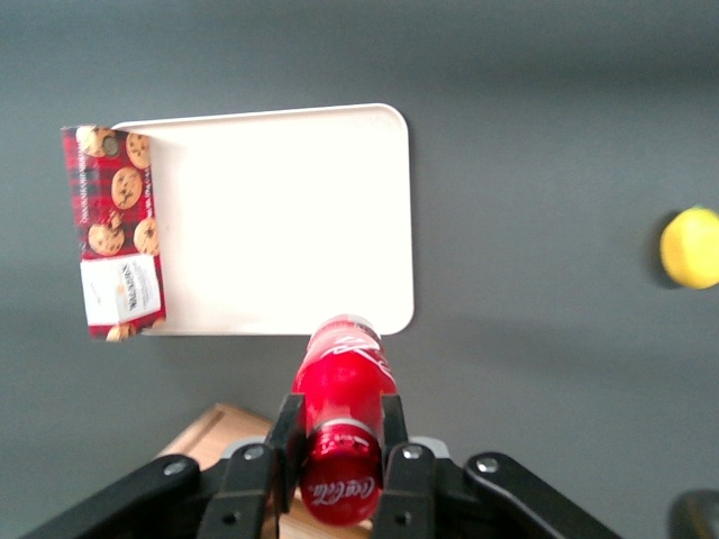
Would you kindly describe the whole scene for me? A black gripper is holding a red Coca-Cola bottle over a grey surface, at the lower edge of a pale, rounded tray. A red packet with cookies pictured on it overlaps the tray's left edge, and a yellow rounded object sits off to the right. Part of a light wooden object is visible beneath the gripper.
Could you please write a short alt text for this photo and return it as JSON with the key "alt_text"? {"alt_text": "A robot gripper holds a red Coca-Cola bottle near a white tray, with a cookie packet and a yellow round object on a grey surface."}
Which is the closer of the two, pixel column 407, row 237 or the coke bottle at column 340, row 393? the coke bottle at column 340, row 393
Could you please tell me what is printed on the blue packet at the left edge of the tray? The packet is actually mostly red rather than blue, and it has pictures of cookies on it.
